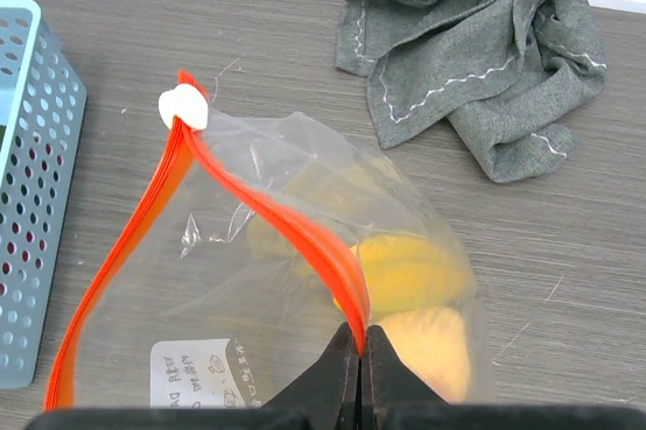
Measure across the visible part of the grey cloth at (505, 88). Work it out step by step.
Actual size ≈ 21.1 cm
Edge pixels: (367, 88), (602, 88)
Size in the image = 602 - 367 = 235 px
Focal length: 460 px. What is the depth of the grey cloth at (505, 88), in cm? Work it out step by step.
Distance = focal length * actual size / size in the image = 460 * 21.1 / 235 = 41.3 cm
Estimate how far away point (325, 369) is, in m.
0.102
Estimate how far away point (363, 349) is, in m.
0.121
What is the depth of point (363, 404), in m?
0.087
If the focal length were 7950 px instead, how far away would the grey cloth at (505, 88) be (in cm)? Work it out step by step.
Distance = focal length * actual size / size in the image = 7950 * 21.1 / 235 = 713.8 cm
